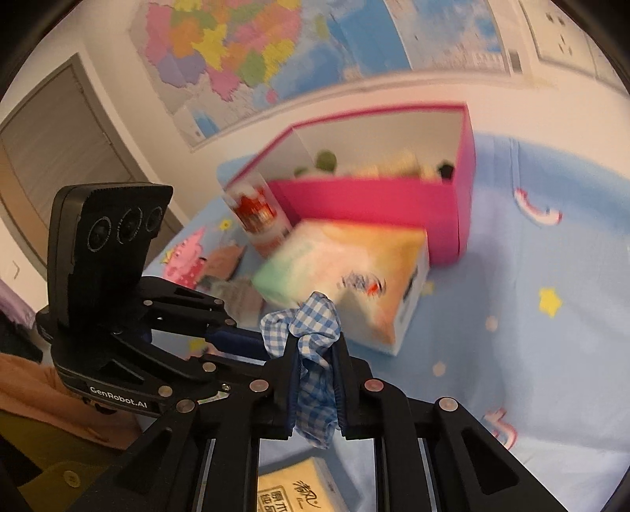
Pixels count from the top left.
Question: What's the z-distance of the spot at pixel (228, 180) from the camera?
Answer: Close to 611 mm.

Question: Give me the depth of the scrunchie at pixel (315, 339).
Answer: It's about 109 mm away.

Question: I'd like the distance from the camera to the spot at pixel (448, 346).
Answer: I'd estimate 153 mm.

Question: Tell me if the spot at pixel (505, 353) is beyond 93 mm from the camera. (yes/no)
Answer: Yes.

